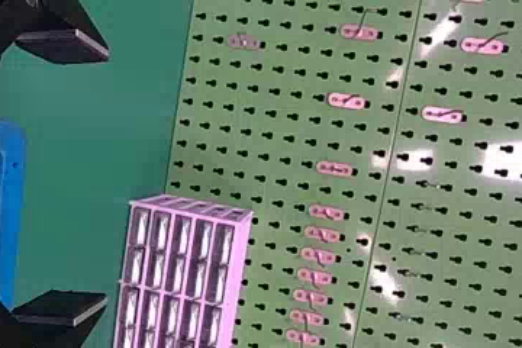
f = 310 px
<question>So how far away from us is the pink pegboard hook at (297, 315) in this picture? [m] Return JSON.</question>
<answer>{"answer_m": 0.724}</answer>
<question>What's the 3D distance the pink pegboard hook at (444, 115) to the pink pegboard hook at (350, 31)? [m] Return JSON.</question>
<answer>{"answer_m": 0.269}</answer>
